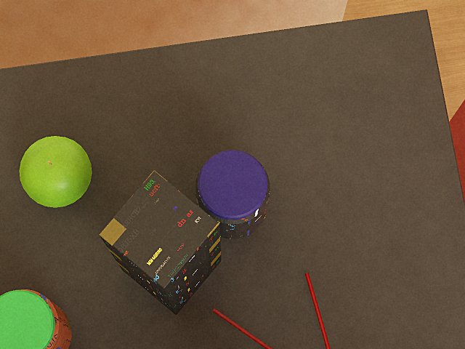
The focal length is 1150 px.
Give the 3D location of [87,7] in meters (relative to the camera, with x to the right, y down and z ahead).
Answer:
(-0.232, -0.266, 1.833)

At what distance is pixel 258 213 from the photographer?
1174 mm

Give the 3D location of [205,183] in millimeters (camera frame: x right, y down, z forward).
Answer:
(-28, 9, 1161)

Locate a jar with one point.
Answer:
(233, 192)

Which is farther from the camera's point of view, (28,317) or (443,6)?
(443,6)

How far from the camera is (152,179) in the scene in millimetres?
1043

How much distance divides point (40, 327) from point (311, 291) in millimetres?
302

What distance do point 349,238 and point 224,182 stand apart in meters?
0.184

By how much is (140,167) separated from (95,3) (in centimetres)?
60.9

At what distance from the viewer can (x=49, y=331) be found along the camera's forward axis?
44.25 inches

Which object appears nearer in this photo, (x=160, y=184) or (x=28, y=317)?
(x=160, y=184)

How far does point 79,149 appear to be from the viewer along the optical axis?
123.4cm

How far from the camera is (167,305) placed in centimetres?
121.1

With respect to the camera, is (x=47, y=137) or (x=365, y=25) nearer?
(x=47, y=137)

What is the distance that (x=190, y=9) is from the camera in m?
1.906

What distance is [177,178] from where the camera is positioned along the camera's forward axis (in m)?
1.281

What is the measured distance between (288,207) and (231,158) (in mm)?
135

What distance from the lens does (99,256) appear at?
1262 millimetres
